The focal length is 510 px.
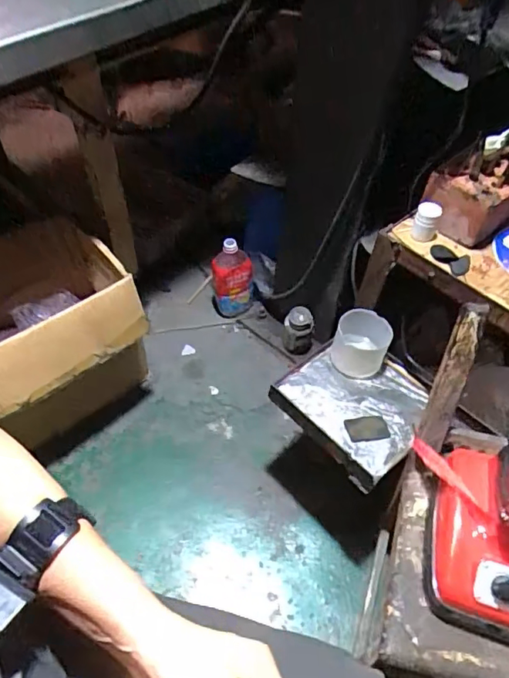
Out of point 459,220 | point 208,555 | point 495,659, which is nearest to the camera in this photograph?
point 495,659

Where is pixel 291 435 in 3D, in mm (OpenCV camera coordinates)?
(79, 204, 1076)

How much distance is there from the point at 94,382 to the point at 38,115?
111.7 centimetres

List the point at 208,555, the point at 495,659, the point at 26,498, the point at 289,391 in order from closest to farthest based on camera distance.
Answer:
the point at 26,498, the point at 495,659, the point at 289,391, the point at 208,555

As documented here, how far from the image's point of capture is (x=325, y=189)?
99.6cm

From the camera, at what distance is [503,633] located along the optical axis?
1.964 feet

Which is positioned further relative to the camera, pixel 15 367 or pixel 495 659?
pixel 15 367

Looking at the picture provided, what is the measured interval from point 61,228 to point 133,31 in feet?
1.233

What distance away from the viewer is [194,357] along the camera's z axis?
3.835 ft

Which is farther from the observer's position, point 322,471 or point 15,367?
point 322,471

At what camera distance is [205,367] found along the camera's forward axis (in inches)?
45.33

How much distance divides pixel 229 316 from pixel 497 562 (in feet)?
2.576

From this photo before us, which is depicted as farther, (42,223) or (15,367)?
(42,223)

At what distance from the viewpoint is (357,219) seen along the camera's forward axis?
87.5cm

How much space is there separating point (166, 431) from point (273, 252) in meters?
0.472

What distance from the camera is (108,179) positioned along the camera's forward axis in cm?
102.0

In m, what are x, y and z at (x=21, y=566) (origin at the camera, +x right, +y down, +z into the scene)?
(-0.165, 0.162, 0.363)

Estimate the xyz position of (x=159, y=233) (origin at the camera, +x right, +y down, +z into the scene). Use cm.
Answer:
(-25.5, -28.4, 136.8)

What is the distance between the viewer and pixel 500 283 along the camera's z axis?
71.1 centimetres

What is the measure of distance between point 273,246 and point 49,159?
1.060 metres

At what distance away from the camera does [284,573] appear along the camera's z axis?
907 millimetres

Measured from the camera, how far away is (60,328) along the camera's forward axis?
81.2 cm

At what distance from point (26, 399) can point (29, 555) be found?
0.517 m
